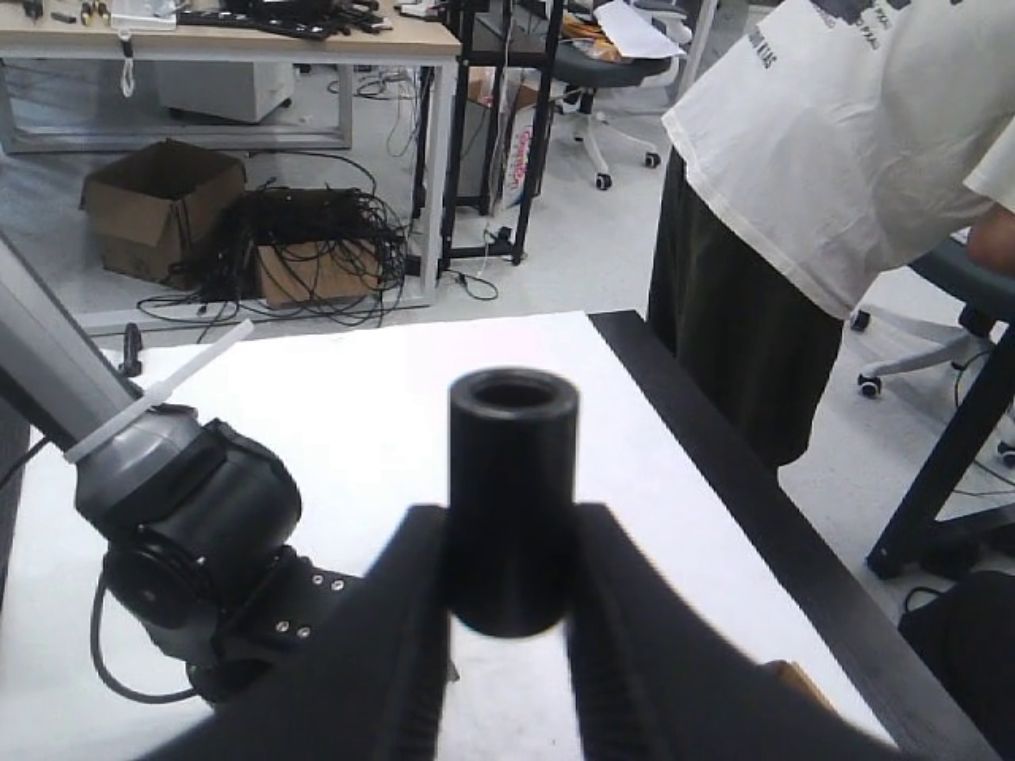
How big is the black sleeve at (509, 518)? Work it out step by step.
True size ≈ 3.8 cm
Endpoints: (505, 638), (515, 369)
Size in the image = √((515 - 505)² + (638 - 369)²) = 269 px
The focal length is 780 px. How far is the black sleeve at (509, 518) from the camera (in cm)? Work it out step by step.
Distance = focal length · true size / size in the image = 780 · 3.8 / 269 = 11.0 cm
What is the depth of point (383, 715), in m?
0.066
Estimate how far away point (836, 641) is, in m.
0.625
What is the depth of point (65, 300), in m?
2.041
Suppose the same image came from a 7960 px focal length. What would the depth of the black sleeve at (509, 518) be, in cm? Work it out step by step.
Distance = focal length · true size / size in the image = 7960 · 3.8 / 269 = 112.4 cm
